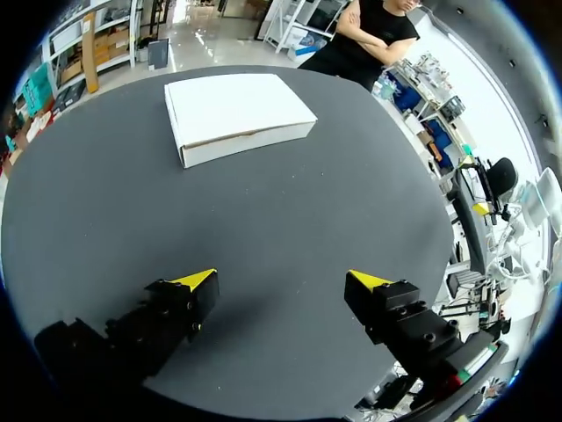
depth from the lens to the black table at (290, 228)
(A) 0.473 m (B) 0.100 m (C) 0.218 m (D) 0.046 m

(C) 0.218 m

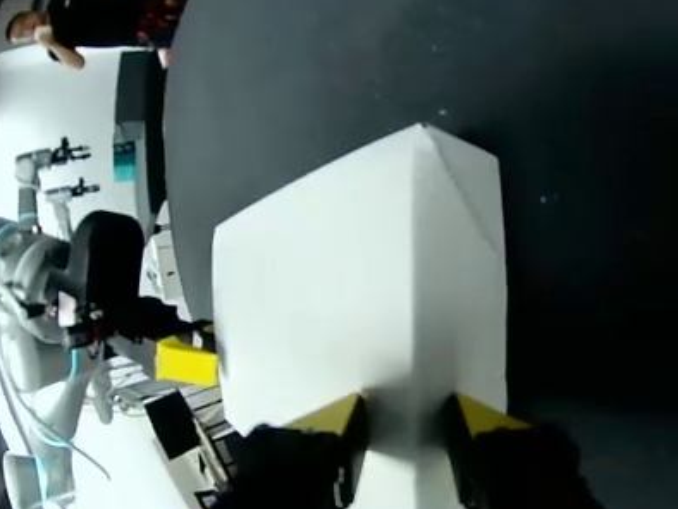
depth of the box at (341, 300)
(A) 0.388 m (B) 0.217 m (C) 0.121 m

(C) 0.121 m

